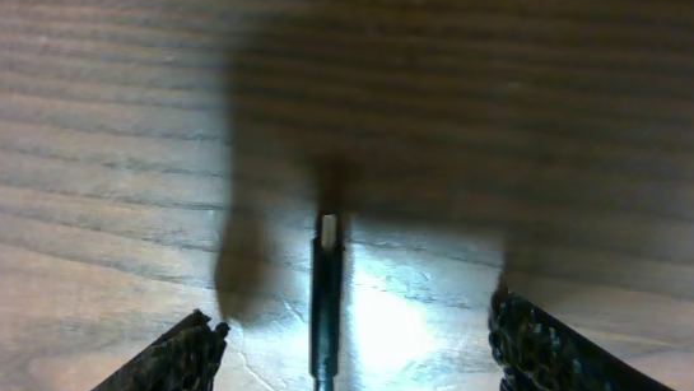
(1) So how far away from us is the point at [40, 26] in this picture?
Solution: about 8 cm
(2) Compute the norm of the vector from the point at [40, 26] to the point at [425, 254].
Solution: about 9 cm
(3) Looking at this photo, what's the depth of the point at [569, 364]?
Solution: about 7 cm
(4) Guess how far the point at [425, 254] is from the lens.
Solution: about 9 cm
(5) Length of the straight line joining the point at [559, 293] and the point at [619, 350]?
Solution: about 2 cm
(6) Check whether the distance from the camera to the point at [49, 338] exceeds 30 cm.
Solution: no
